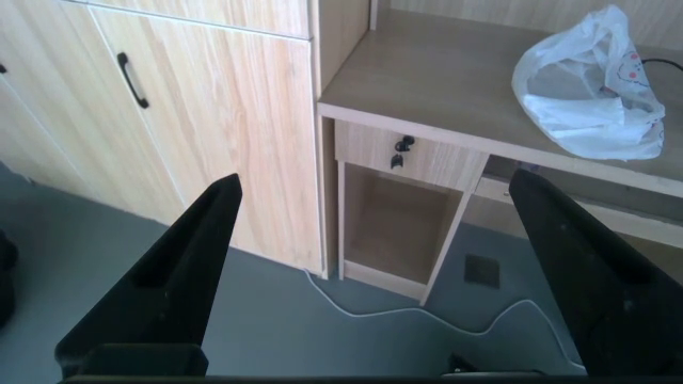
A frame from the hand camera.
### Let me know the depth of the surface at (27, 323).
The surface at (27, 323) sits about 101.2 cm away.

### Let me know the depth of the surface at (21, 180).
The surface at (21, 180) sits about 131.0 cm away.

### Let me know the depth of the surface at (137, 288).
The surface at (137, 288) sits about 8.1 cm away.

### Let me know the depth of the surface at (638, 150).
The surface at (638, 150) sits about 53.1 cm away.

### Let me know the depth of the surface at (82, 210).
The surface at (82, 210) sits about 124.0 cm away.

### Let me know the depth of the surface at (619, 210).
The surface at (619, 210) sits about 60.2 cm away.

